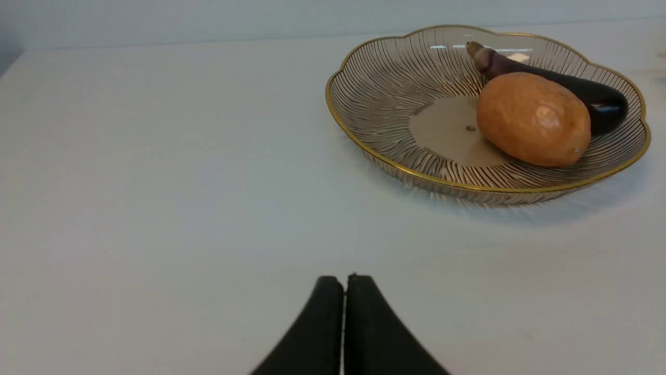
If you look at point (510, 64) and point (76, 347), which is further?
point (510, 64)

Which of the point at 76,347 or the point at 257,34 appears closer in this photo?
the point at 76,347

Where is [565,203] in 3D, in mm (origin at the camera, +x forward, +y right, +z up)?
(316, 154, -7)

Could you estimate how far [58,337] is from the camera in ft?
0.820

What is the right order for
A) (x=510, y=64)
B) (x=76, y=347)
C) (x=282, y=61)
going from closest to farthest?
(x=76, y=347) < (x=510, y=64) < (x=282, y=61)

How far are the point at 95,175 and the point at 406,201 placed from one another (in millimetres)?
232

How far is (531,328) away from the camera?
9.67 inches

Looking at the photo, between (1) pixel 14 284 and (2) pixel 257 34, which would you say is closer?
(1) pixel 14 284

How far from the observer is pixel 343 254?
28.8 cm

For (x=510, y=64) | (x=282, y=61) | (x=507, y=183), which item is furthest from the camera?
(x=282, y=61)

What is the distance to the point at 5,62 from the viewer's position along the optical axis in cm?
51.0

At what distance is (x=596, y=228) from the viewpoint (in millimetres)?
298

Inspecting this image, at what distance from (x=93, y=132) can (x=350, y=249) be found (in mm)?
255

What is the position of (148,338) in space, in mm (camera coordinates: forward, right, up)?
(248, -98, -76)

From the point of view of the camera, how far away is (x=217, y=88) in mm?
452

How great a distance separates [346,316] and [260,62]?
43.6 centimetres

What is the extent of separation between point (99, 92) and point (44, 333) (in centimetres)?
27.1

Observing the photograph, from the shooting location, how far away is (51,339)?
0.250m

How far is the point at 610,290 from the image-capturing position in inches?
10.34

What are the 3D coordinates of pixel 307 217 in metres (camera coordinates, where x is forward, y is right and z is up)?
(0.314, -0.019, -0.016)

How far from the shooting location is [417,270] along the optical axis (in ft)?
0.908

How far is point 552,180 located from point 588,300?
0.093 m

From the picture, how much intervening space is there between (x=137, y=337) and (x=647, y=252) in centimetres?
29.5
